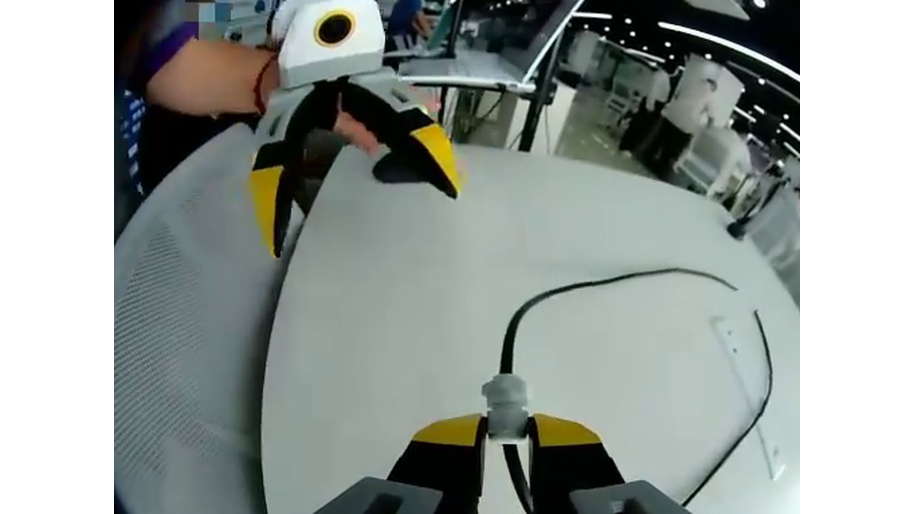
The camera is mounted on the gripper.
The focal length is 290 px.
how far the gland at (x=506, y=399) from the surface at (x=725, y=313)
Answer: ~47.4 centimeters.
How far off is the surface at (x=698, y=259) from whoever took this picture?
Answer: ~40.1 centimeters.
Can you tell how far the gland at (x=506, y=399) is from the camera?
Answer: ~10.5 centimeters.
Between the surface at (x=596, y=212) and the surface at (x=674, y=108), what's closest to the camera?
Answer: The surface at (x=596, y=212).
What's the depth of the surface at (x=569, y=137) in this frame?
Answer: ~288.0 centimeters.
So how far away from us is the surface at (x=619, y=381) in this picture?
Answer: ~22.7 centimeters.
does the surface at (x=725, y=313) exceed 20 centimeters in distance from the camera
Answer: Yes.
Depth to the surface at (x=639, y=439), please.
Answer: ~18.2 centimeters.
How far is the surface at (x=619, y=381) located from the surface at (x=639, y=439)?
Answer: ~6.5 centimeters.
